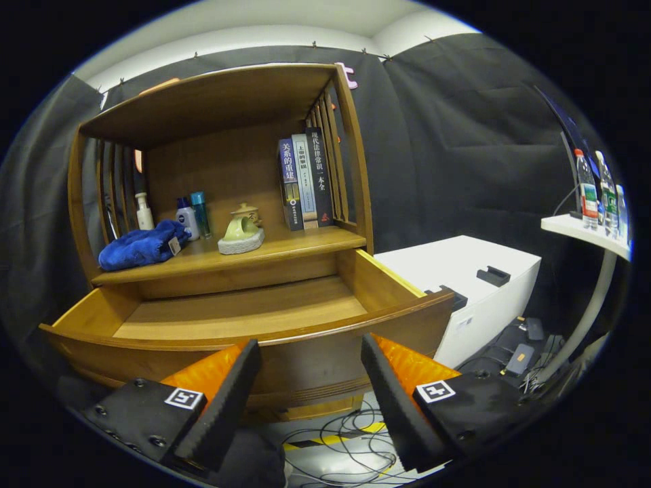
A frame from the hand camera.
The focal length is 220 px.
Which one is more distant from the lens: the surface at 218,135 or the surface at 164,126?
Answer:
The surface at 218,135
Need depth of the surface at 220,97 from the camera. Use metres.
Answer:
Approximately 0.354m
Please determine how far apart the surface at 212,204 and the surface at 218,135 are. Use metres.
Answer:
Approximately 0.271m
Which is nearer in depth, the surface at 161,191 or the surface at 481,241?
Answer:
The surface at 161,191
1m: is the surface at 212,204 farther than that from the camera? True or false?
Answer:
False
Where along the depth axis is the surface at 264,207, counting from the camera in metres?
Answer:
Approximately 0.679m
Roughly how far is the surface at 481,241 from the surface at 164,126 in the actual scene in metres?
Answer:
Approximately 1.156m
